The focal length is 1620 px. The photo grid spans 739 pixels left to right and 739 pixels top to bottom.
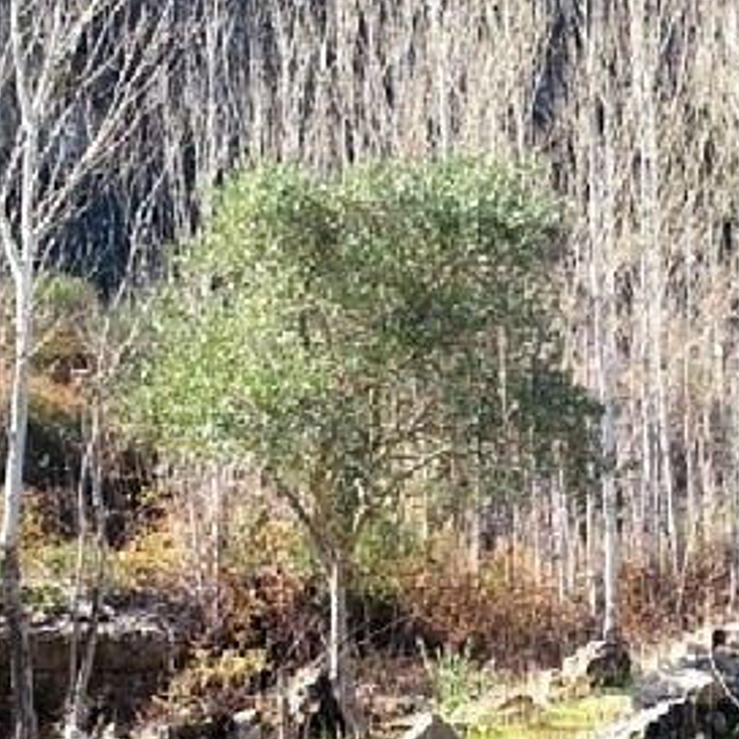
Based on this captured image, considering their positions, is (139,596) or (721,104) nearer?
(139,596)

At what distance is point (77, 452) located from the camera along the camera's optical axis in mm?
18757

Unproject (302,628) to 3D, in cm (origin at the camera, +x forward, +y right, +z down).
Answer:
(1436, -59, 228)

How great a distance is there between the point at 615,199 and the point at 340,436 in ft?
32.2

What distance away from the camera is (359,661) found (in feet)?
46.5

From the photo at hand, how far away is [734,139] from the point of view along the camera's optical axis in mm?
20818

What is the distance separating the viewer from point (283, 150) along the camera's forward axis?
1882 centimetres

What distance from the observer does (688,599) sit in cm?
1670

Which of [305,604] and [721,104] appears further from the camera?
[721,104]

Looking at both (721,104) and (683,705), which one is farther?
(721,104)

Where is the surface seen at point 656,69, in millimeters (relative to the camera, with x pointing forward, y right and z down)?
(18405, 3260, -3419)

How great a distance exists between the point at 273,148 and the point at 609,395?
23.9 ft

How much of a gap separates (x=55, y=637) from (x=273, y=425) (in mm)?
4620

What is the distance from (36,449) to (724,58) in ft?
33.6

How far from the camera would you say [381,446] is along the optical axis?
10.1 m

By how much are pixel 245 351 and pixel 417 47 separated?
37.0ft

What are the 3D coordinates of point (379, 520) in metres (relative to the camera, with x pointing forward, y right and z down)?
(10.79, 0.06, 1.00)

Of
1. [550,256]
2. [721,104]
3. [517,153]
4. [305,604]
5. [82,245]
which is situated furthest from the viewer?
[82,245]

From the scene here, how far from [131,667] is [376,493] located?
4.34m

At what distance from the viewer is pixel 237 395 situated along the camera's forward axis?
9640 millimetres

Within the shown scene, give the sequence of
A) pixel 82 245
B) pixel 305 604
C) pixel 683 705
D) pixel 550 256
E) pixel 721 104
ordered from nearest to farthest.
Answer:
pixel 683 705 < pixel 550 256 < pixel 305 604 < pixel 721 104 < pixel 82 245

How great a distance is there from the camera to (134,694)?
1338cm

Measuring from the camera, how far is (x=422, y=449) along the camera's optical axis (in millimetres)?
10607
